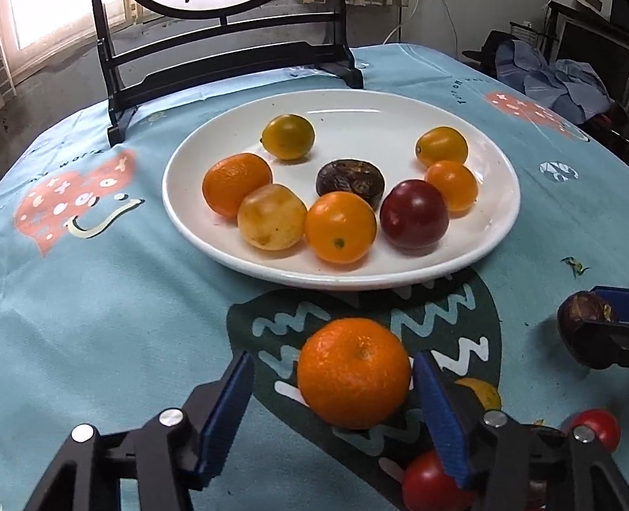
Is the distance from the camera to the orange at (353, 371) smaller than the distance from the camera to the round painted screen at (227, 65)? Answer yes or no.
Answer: yes
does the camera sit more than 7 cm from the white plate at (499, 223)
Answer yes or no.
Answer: yes
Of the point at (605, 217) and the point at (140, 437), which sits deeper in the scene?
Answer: Probably the point at (605, 217).
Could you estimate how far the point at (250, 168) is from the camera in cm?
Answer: 18.3 cm or so.
